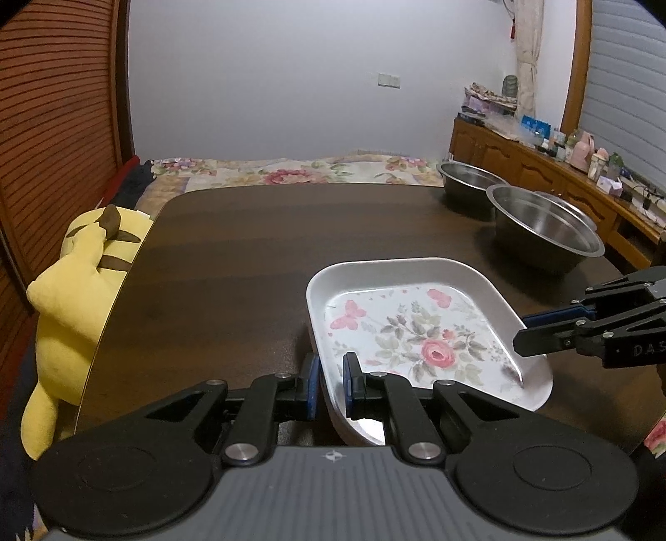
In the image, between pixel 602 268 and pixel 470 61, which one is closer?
pixel 602 268

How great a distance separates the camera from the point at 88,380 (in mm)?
170

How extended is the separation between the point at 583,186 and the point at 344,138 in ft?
5.396

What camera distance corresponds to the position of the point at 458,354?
0.654 feet

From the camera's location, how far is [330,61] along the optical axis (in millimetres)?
1697

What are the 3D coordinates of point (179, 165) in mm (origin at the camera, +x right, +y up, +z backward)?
(-715, 568, -1195)

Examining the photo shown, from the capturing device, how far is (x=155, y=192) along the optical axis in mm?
954

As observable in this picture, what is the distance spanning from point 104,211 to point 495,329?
621 mm

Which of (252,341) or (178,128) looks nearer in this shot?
(252,341)

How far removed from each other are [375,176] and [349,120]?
1006 millimetres

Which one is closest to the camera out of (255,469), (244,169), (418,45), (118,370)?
(255,469)

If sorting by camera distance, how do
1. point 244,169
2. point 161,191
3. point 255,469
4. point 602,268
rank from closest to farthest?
point 255,469, point 602,268, point 161,191, point 244,169

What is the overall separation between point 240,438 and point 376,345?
0.464 ft

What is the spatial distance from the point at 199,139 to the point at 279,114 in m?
0.599

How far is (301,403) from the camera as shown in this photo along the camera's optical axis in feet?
0.316

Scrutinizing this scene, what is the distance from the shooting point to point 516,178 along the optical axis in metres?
1.577

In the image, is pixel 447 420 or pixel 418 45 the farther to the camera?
pixel 418 45

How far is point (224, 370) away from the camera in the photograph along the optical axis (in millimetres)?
197

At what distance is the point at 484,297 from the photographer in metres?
0.234

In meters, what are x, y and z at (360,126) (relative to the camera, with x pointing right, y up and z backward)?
(0.174, 1.209, -2.055)

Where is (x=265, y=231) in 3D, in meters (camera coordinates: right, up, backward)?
(-0.080, 0.066, -0.336)

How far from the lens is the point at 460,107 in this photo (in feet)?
6.693

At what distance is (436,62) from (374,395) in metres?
2.533
